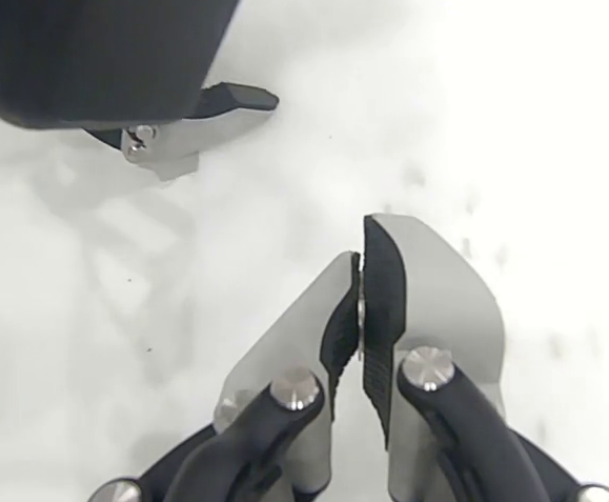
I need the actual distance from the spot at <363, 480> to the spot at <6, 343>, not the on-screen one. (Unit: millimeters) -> 121 mm
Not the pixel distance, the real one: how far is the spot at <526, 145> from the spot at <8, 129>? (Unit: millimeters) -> 194 mm
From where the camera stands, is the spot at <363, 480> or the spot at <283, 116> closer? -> the spot at <363, 480>
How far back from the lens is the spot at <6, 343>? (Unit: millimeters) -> 165 mm
